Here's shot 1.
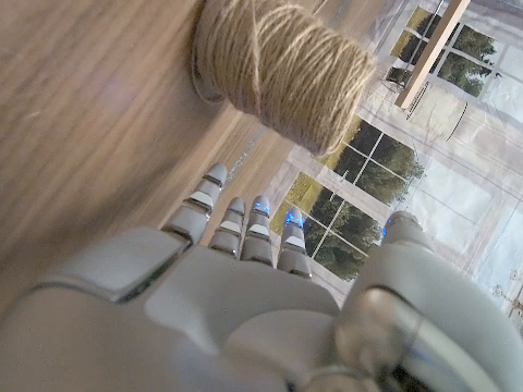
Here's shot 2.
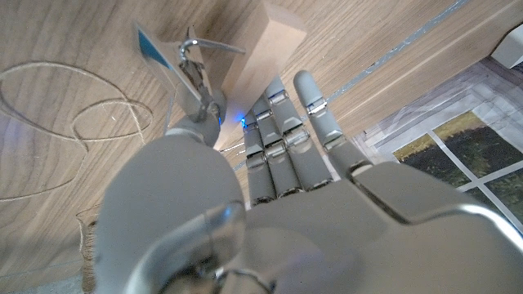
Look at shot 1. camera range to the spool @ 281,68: 0.14 m
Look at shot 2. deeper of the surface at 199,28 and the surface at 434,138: the surface at 434,138
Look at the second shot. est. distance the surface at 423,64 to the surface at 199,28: 0.39 m
